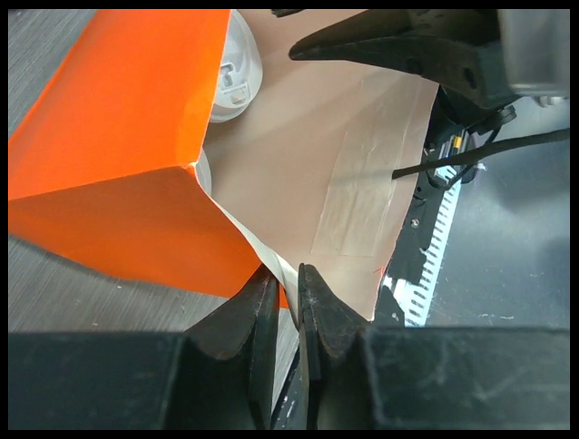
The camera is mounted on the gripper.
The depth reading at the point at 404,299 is 436mm.
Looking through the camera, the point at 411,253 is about 453mm away.
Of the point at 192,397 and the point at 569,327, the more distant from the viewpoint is the point at 569,327.
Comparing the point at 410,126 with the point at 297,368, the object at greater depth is the point at 297,368.
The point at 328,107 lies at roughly 249mm from the camera.
